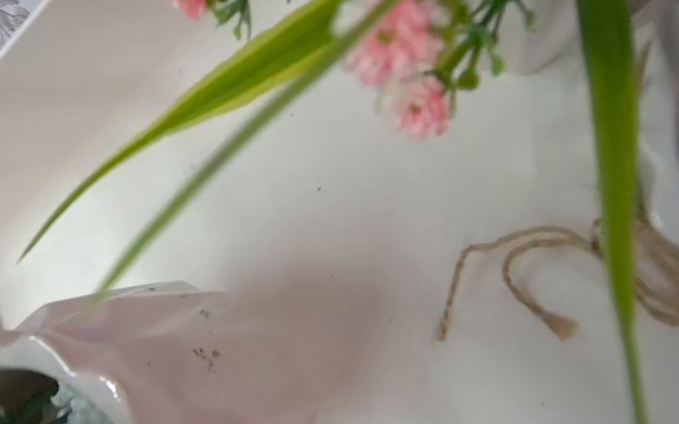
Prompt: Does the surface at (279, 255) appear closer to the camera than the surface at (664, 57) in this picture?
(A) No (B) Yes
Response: A

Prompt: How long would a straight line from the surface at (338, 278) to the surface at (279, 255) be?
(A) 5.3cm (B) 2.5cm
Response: B

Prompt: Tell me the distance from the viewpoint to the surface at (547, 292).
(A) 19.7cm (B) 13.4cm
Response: A

